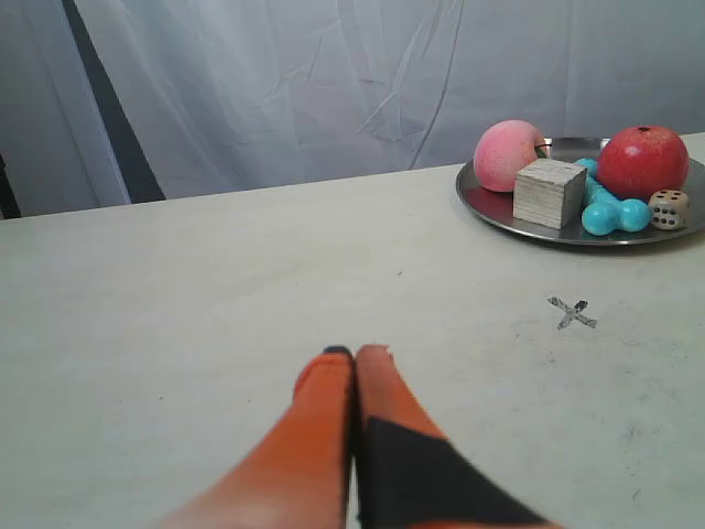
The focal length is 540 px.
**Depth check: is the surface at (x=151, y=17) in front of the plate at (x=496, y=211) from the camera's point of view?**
nope

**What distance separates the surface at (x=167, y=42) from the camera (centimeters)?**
73.9 cm

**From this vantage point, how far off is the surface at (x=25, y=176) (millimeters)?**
1013 mm

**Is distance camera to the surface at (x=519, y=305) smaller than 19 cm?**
nope

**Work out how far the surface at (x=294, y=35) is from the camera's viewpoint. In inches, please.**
28.7 in

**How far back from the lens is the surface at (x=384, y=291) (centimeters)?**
45.5 cm

